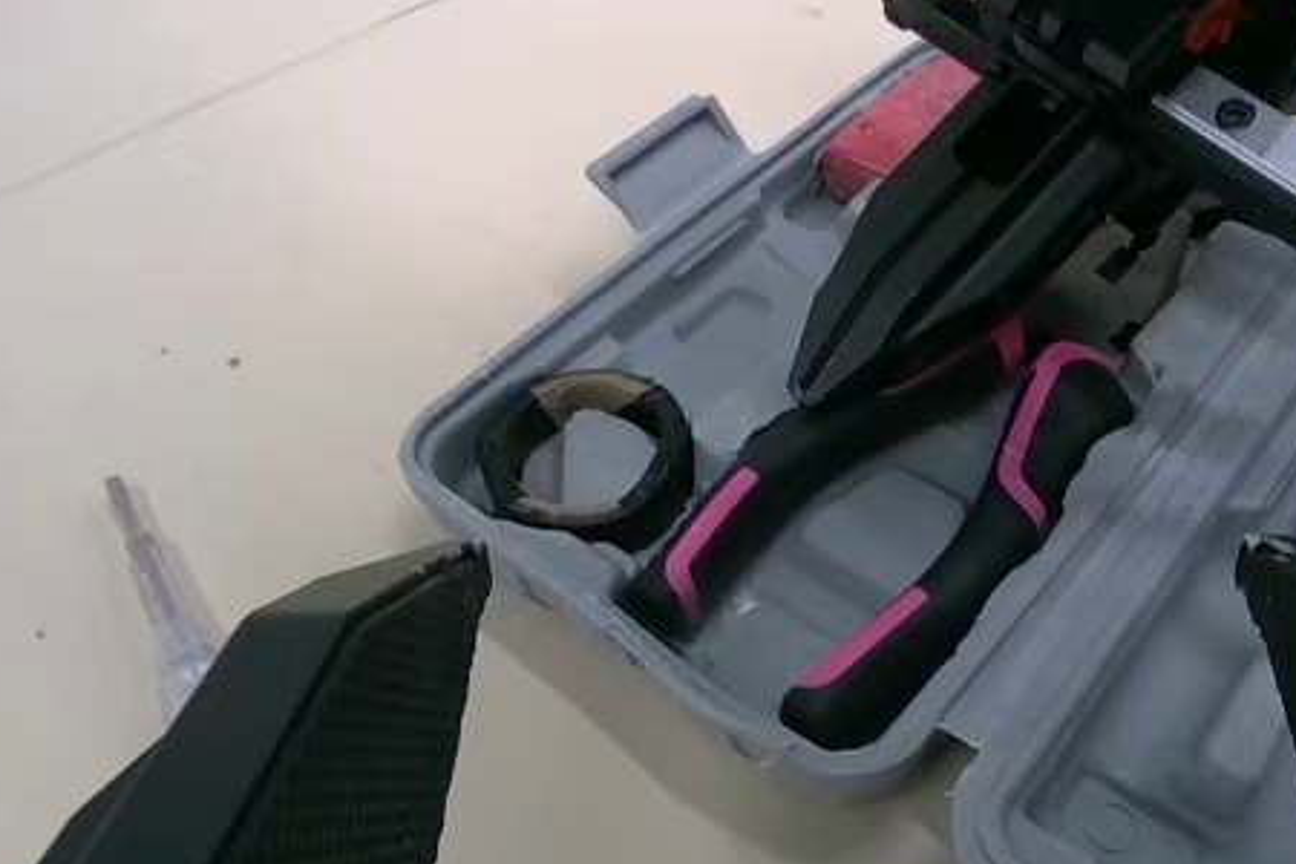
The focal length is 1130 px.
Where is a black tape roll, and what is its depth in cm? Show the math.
Position in the image: (542, 407)
Opposite edges: (491, 426), (692, 479)
Size in pixels = √((692 - 491)² + (479 - 426)²) = 208 px
True size ≈ 4.3 cm
Distance = focal length × true size / size in pixels = 1130 × 4.3 / 208 = 23.4 cm
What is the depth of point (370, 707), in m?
0.074
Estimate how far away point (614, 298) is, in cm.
24.8
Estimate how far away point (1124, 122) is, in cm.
18.8
